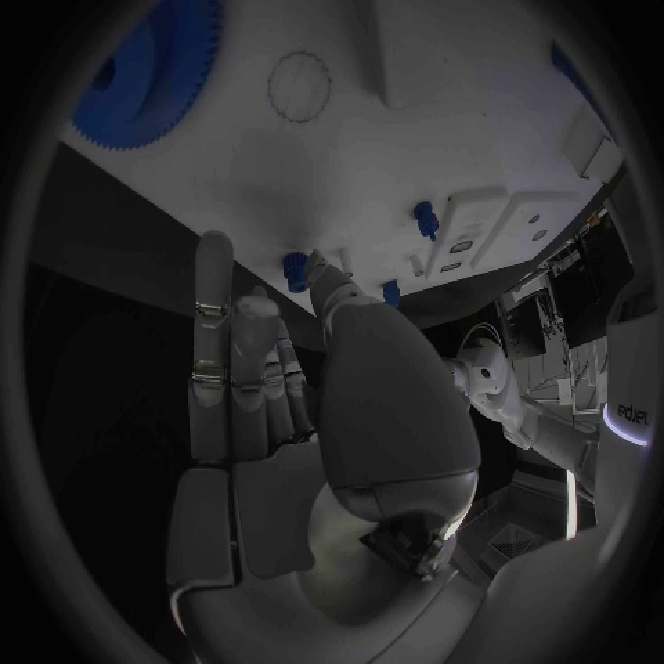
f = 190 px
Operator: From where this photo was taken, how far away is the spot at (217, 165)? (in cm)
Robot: 6.5 cm
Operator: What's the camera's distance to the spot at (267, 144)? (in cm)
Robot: 6.4 cm
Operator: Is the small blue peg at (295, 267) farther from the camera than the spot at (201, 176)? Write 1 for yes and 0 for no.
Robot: 1
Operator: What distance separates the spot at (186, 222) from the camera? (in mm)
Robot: 86 mm
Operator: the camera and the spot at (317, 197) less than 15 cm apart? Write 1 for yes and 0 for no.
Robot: 1
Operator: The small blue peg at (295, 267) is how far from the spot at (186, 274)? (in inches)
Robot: 3.9 in
